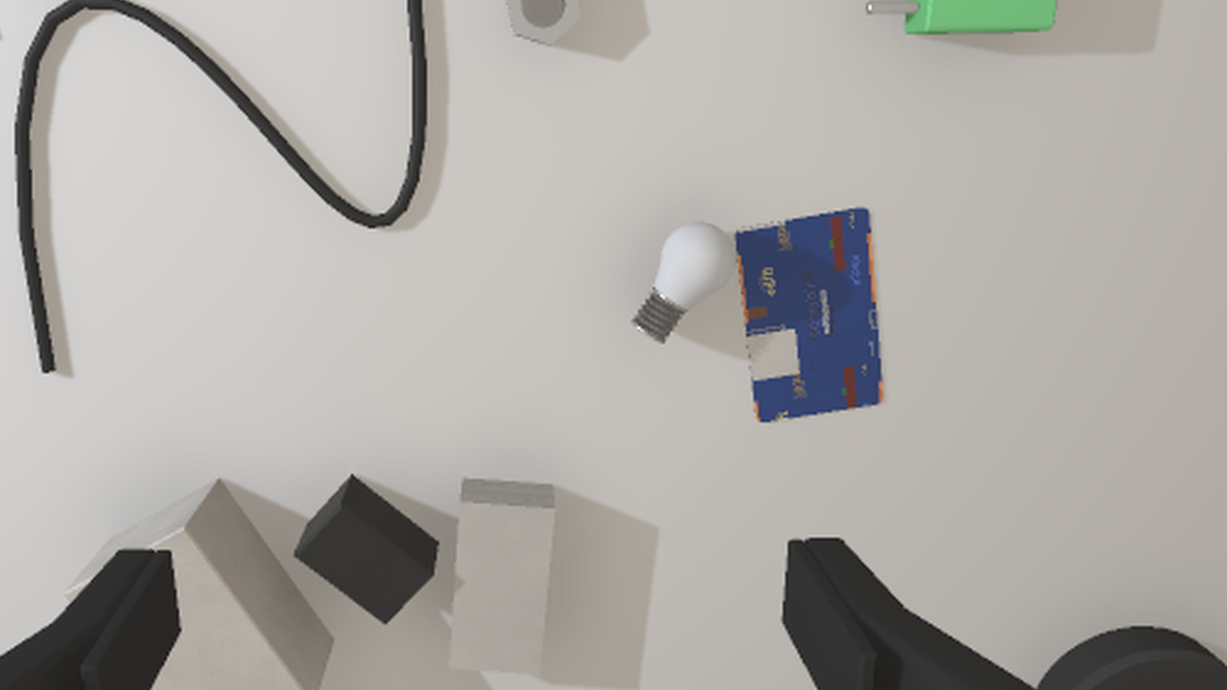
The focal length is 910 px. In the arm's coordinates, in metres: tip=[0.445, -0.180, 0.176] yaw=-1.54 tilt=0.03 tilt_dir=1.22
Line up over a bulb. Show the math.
Bulb: pixel (685, 276)
Where the gripper would land: (498, 283)
Gap right in the image ≈ 0.072 m
Gap up in the image ≈ 0.008 m
Image right, in the arm's axes = (cos(yaw), sin(yaw)) = (cos(-1.54), sin(-1.54)) = (0.031, -1.000)
Image up, in the arm's axes = (-sin(yaw), cos(yaw)) = (1.000, 0.031)
Move = gap right × image right + gap up × image up = 0.072 × (0.031, -1.000) + 0.008 × (1.000, 0.031) = (0.010, -0.072) m
Goal = tip + move = (0.445, -0.180) + (0.010, -0.072) = (0.455, -0.252) m
Distance to move = √(0.010² + (-0.072)²) = 0.073 m
Lined up already (within 0.02 m)? 0.073 ≥ 0.02, so no
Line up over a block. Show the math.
Block: pixel (369, 551)
Where the gripper would land: (498, 283)
Gap right in the image ≈ -0.055 m
Gap up in the image ≈ -0.107 m
Image right, in the arm's axes = (cos(yaw), sin(yaw)) = (cos(-1.54), sin(-1.54)) = (0.031, -1.000)
Image up, in the arm's axes = (-sin(yaw), cos(yaw)) = (1.000, 0.031)
Move = gap right × image right + gap up × image up = -0.055 × (0.031, -1.000) + (-0.107) × (1.000, 0.031) = (-0.109, 0.052) m
Goal = tip + move = (0.445, -0.180) + (-0.109, 0.052) = (0.336, -0.128) m
Distance to move = √((-0.109)² + 0.052²) = 0.121 m
Lined up already (within 0.02 m)? 0.121 ≥ 0.02, so no
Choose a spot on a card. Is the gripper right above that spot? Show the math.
Card: pixel (811, 315)
Where the gripper would land: (498, 283)
Gap right in the image ≈ 0.131 m
Gap up in the image ≈ -0.016 m
Image right, in the arm's axes = (cos(yaw), sin(yaw)) = (cos(-1.54), sin(-1.54)) = (0.031, -1.000)
Image up, in the arm's axes = (-sin(yaw), cos(yaw)) = (1.000, 0.031)
Move = gap right × image right + gap up × image up = 0.131 × (0.031, -1.000) + (-0.016) × (1.000, 0.031) = (-0.012, -0.131) m
Goal = tip + move = (0.445, -0.180) + (-0.012, -0.131) = (0.433, -0.311) m
Distance to move = √((-0.012)² + (-0.131)²) = 0.132 m
Lined up (within 0.02 m)? 0.132 ≥ 0.02, so no
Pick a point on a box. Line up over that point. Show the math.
Box: pixel (229, 624)
Where the gripper would land: (498, 283)
Gap right in the image ≈ -0.112 m
Gap up in the image ≈ -0.132 m
Image right, in the arm's axes = (cos(yaw), sin(yaw)) = (cos(-1.54), sin(-1.54)) = (0.031, -1.000)
Image up, in the arm's axes = (-sin(yaw), cos(yaw)) = (1.000, 0.031)
Move = gap right × image right + gap up × image up = -0.112 × (0.031, -1.000) + (-0.132) × (1.000, 0.031) = (-0.135, 0.108) m
Goal = tip + move = (0.445, -0.180) + (-0.135, 0.108) = (0.310, -0.072) m
Distance to move = √((-0.135)² + 0.108²) = 0.173 m
Lined up already (within 0.02 m)? 0.173 ≥ 0.02, so no
